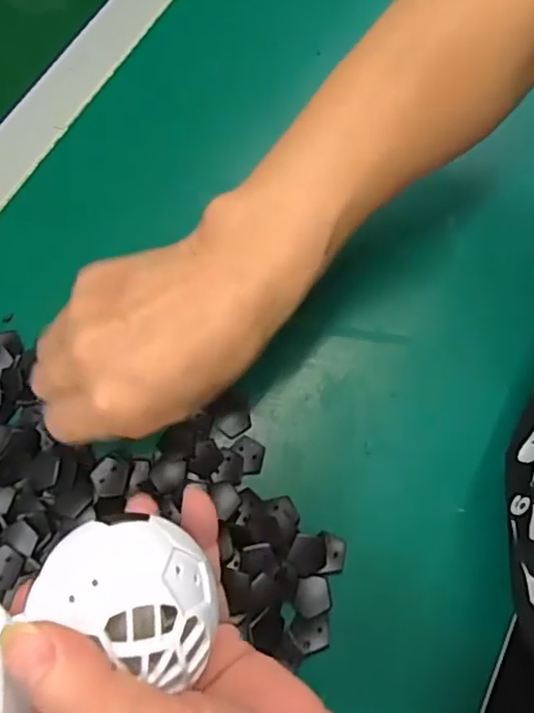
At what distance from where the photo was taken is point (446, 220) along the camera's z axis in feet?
1.204

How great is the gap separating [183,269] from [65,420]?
0.081 meters

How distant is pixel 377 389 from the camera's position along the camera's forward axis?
327 millimetres

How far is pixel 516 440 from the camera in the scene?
0.300 meters

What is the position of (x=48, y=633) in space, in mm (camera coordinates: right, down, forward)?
(-62, 77, 178)

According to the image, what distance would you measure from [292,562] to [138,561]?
0.118 m

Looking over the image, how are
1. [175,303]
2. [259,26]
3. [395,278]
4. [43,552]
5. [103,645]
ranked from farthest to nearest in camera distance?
[259,26] > [395,278] > [43,552] > [175,303] > [103,645]

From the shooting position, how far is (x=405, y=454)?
320 mm

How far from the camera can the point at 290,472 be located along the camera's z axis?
317 millimetres

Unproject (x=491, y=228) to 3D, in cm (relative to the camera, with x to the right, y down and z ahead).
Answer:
(13.8, -8.0, 36.6)

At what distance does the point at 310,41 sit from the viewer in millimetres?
462

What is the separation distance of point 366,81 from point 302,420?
17.0cm

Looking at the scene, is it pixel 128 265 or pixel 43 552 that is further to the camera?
pixel 43 552

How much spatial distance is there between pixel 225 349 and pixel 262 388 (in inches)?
3.35

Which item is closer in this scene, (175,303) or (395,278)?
(175,303)

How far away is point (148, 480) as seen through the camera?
312 millimetres

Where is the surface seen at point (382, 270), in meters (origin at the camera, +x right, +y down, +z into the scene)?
(0.068, -0.052, 0.353)

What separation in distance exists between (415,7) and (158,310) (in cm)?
16.9

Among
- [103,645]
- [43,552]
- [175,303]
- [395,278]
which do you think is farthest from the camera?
[395,278]

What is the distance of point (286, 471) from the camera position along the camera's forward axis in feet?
1.038

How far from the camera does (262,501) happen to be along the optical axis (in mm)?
312

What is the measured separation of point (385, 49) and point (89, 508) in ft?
0.831
